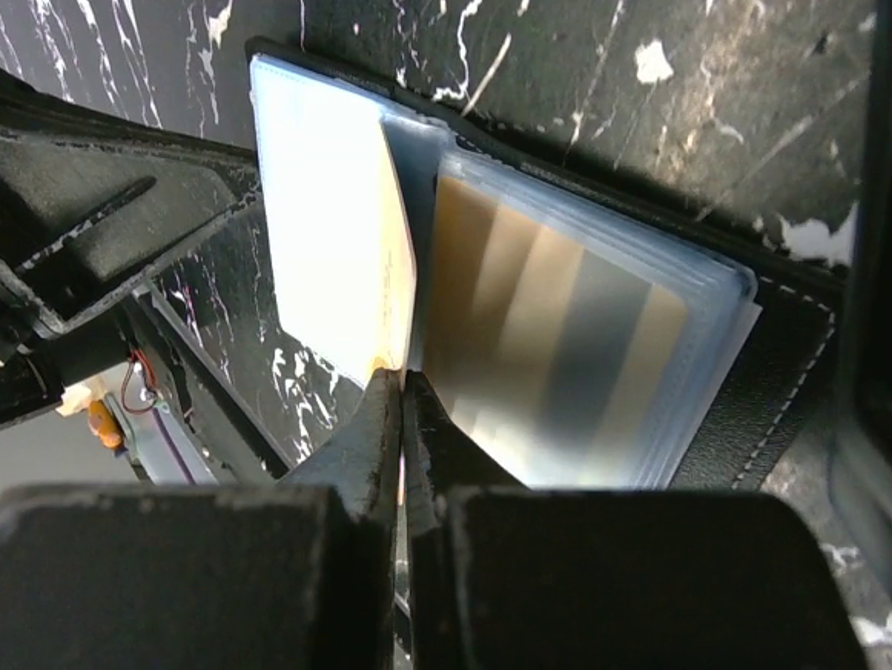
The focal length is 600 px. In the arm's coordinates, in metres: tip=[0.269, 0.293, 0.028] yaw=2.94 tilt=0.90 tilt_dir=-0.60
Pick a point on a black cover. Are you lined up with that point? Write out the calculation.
Black cover: at (789, 378)
Spot straight below the gripper: (435, 368)
Offset right in the picture: about 0.073 m
Offset up in the picture: about 0.035 m
Picture right, in the arm's axes = (cos(yaw), sin(yaw)) = (cos(2.94), sin(2.94)) = (-0.980, 0.200)
Picture up, in the arm's axes = (-sin(yaw), cos(yaw)) = (-0.200, -0.980)
Move = offset right * picture right + offset up * picture up = 0.073 * (-0.980, 0.200) + 0.035 * (-0.200, -0.980) = (-0.079, -0.020) m
New position = tip + move = (0.269, 0.293) + (-0.079, -0.020) = (0.190, 0.273) m
Length of the move = sqrt((-0.079)^2 + (-0.020)^2) = 0.081 m
Lined up (within 0.02 m)? 0.081 >= 0.02, so no
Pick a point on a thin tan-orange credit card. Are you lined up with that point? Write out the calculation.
Thin tan-orange credit card: at (395, 278)
Spot straight below the gripper: (435, 368)
Offset right in the picture: about -0.005 m
Offset up in the picture: about 0.026 m
Picture right, in the arm's axes = (cos(yaw), sin(yaw)) = (cos(2.94), sin(2.94)) = (-0.980, 0.200)
Picture up, in the arm's axes = (-sin(yaw), cos(yaw)) = (-0.200, -0.980)
Move = offset right * picture right + offset up * picture up = -0.005 * (-0.980, 0.200) + 0.026 * (-0.200, -0.980) = (0.000, -0.026) m
New position = tip + move = (0.269, 0.293) + (0.000, -0.026) = (0.269, 0.267) m
Length of the move = sqrt(0.000^2 + (-0.026)^2) = 0.026 m
Lined up (within 0.02 m)? 0.026 >= 0.02, so no
